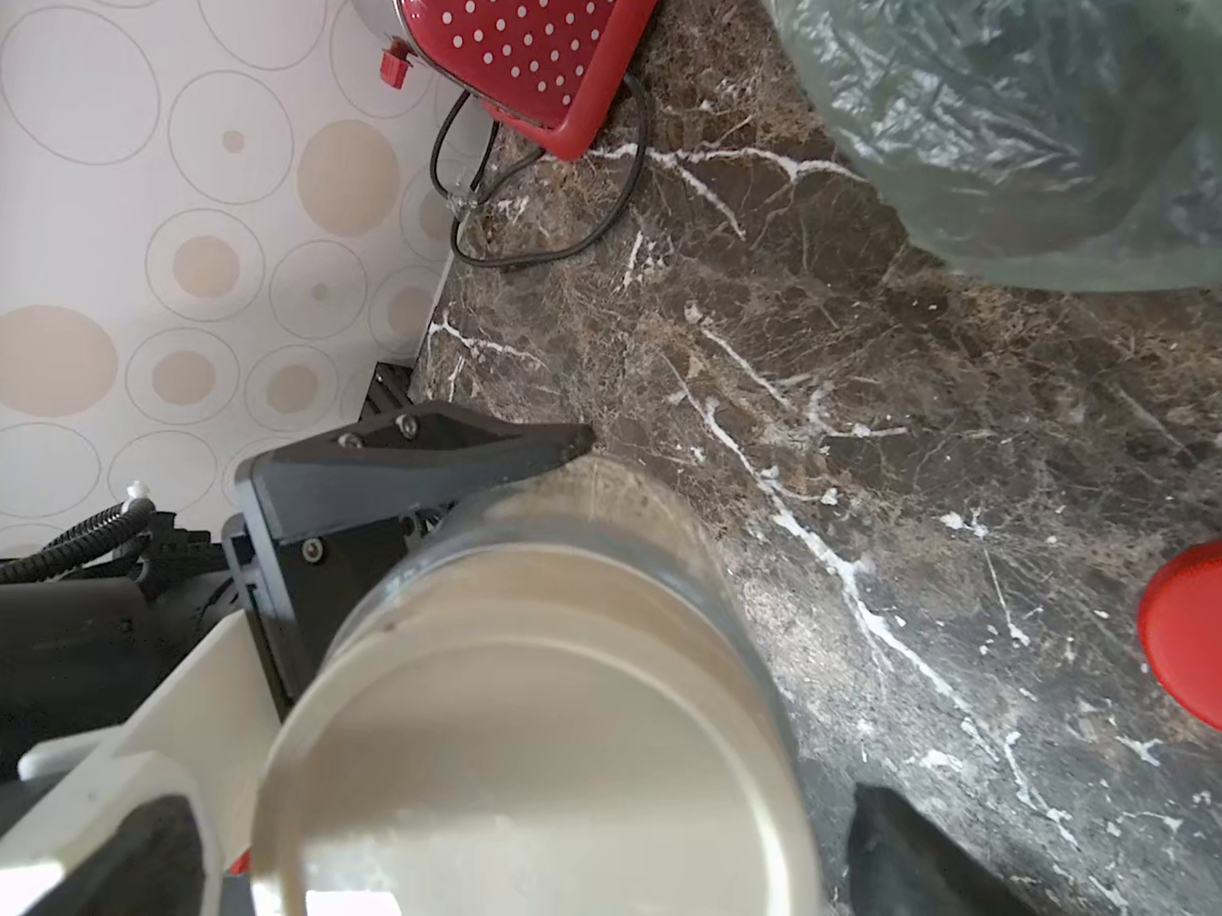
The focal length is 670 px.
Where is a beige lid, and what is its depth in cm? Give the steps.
Position in the image: (536, 855)
Edges: (260, 797), (799, 797)
Size in pixels = 799 - 260 = 539 px
Actual size ~ 7.2 cm
Depth = focal length * actual size / size in pixels = 670 * 7.2 / 539 = 8.9 cm
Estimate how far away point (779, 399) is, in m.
0.417
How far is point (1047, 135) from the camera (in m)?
0.130
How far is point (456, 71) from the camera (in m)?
0.466
